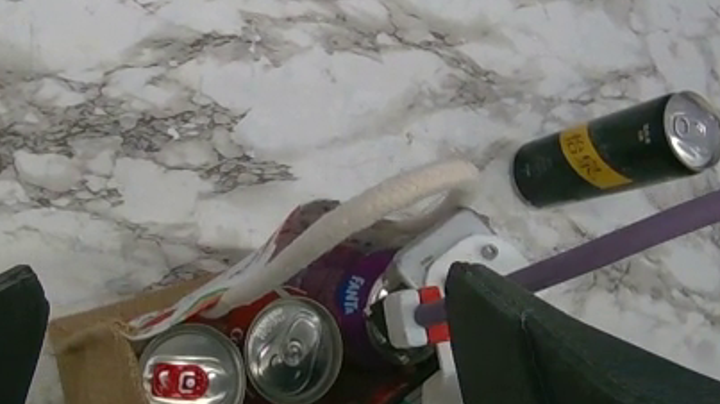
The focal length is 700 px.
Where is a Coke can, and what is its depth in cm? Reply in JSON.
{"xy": [190, 365], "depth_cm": 30.6}
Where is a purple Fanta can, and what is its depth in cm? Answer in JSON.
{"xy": [345, 279], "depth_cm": 36.5}
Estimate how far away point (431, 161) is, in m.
0.542
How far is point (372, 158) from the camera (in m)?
0.521
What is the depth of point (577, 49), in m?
0.628
